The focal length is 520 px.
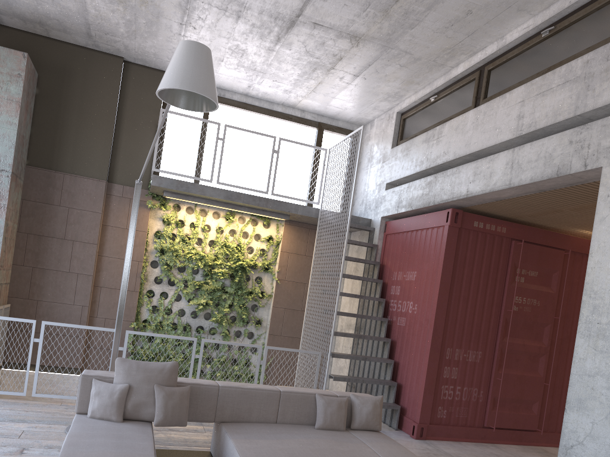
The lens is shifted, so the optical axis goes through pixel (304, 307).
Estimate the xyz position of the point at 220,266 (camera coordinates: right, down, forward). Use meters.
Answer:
(-1.48, -0.72, 9.17)

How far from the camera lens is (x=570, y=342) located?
7676mm

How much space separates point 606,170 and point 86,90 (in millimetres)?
7386

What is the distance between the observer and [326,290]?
7.81 m

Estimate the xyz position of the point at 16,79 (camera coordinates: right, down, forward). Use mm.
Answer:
(-3947, -3123, 7158)

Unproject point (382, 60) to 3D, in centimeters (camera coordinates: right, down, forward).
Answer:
(107, -339, 718)

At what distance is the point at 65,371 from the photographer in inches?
328

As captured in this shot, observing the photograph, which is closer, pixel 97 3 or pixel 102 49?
pixel 97 3

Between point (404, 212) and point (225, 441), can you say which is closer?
point (225, 441)

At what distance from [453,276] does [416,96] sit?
3.03 meters

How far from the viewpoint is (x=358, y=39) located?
6.69 m

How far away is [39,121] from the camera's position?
7.99 m

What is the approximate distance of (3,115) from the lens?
713 cm

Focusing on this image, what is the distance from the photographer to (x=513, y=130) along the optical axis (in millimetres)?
5741

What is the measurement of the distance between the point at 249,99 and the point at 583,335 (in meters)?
6.98

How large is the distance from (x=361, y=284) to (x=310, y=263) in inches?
42.7

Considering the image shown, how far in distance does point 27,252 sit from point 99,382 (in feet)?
14.7

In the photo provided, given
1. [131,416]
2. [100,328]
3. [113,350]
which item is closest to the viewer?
[131,416]

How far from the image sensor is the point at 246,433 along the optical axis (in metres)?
4.74

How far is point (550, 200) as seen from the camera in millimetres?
5967

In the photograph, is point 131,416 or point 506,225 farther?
point 506,225

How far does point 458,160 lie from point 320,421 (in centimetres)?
393

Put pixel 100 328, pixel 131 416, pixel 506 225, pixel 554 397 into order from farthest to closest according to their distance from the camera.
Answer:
1. pixel 554 397
2. pixel 506 225
3. pixel 100 328
4. pixel 131 416
